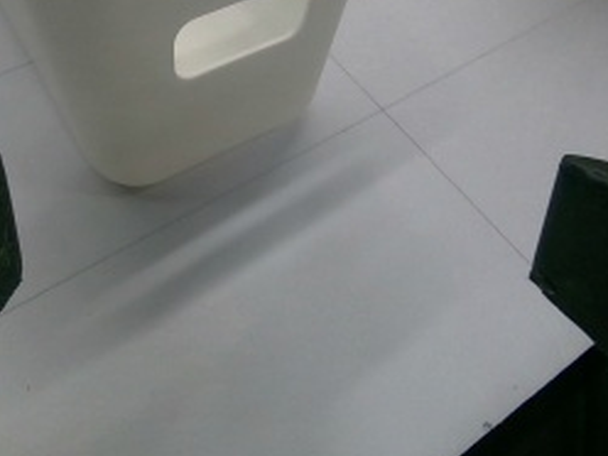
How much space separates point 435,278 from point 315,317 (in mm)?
43

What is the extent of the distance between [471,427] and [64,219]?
14.0 cm

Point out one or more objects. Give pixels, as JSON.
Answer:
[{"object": "bin", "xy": [177, 45]}]

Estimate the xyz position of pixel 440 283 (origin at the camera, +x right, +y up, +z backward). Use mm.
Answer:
(43, -18, -179)

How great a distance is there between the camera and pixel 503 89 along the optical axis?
22.5 centimetres

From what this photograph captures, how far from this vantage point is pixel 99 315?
155 millimetres

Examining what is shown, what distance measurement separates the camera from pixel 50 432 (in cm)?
13.8

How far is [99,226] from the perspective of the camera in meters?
0.17

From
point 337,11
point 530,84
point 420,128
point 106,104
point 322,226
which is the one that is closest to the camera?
point 106,104

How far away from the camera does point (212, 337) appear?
15.8 centimetres

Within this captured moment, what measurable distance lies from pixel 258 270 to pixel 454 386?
2.66 inches

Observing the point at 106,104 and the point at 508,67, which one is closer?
the point at 106,104

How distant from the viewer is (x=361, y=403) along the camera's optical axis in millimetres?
156

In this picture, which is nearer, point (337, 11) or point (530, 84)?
point (337, 11)

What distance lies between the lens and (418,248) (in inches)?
7.24

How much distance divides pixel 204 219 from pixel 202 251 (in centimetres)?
1.2

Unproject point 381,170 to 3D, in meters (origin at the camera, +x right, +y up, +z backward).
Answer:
(0.027, 0.021, -0.197)

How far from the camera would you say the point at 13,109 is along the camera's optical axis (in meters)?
0.18
